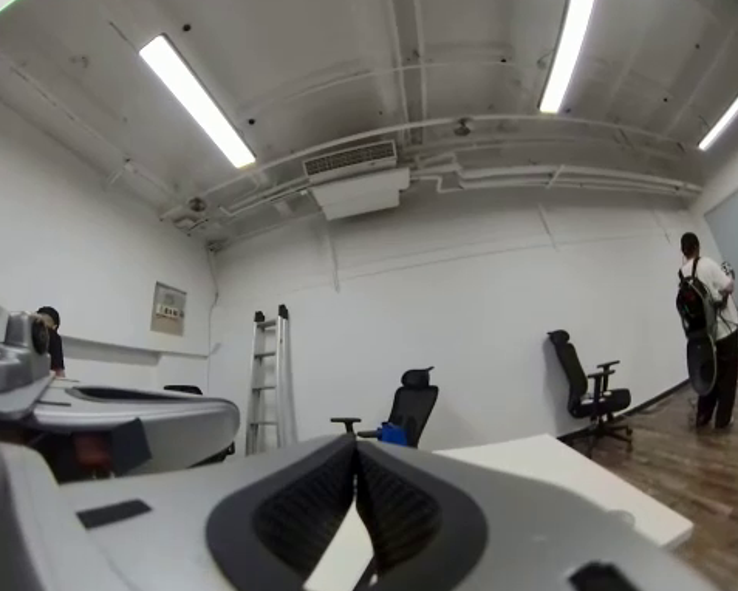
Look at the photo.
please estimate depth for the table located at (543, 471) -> approx. 40.0 cm
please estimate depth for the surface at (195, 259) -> approx. 265.7 cm
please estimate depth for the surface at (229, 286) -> approx. 289.6 cm
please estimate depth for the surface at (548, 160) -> approx. 254.2 cm
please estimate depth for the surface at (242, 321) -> approx. 269.7 cm
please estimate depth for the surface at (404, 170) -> approx. 217.2 cm
